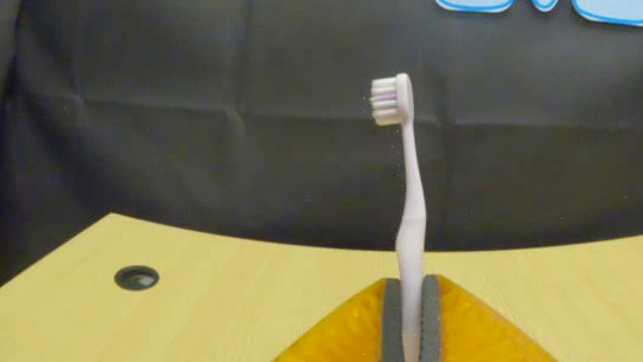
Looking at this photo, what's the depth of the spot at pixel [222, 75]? It's 0.533 meters away.
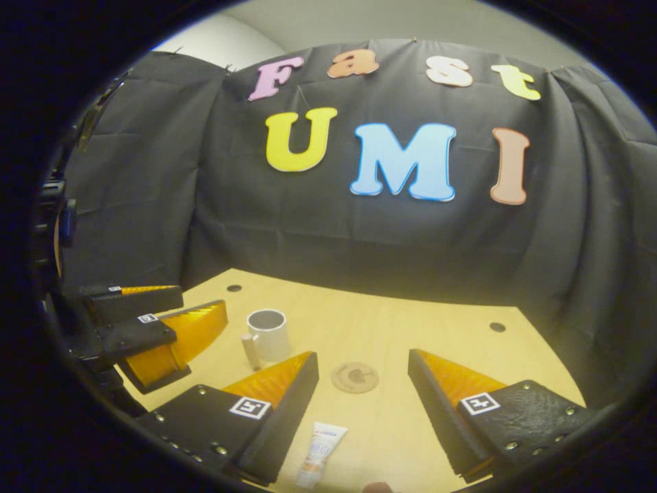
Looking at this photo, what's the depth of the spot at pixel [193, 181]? It's 0.961 meters away.
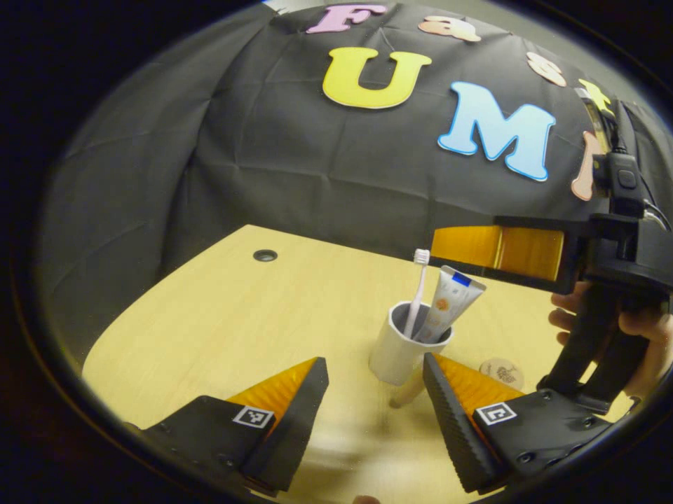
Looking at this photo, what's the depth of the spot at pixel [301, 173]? It's 0.635 meters away.
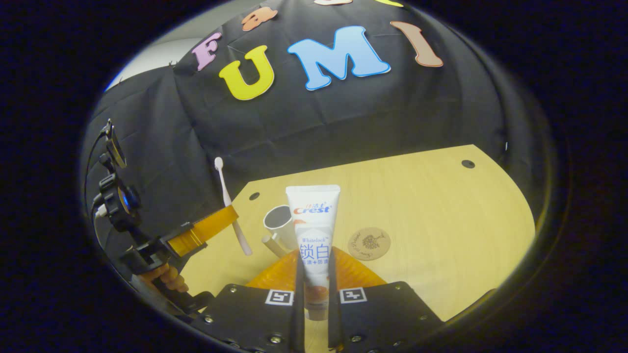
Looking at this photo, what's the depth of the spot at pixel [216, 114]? It's 0.720 meters away.
